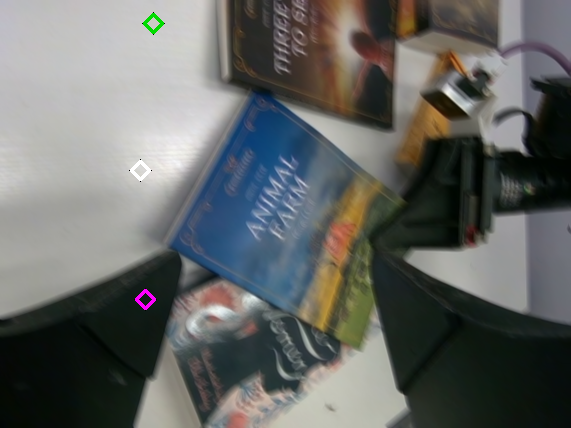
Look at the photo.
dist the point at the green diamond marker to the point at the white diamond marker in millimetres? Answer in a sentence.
Between the point at the green diamond marker and the point at the white diamond marker, the distance is 100 mm.
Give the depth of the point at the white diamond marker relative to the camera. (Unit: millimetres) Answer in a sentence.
The point at the white diamond marker is at a depth of 232 mm.
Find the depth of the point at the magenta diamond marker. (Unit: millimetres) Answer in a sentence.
From the viewpoint of this photo, the point at the magenta diamond marker is 115 mm away.
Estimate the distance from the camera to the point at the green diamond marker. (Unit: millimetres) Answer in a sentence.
The depth at the point at the green diamond marker is 233 mm.
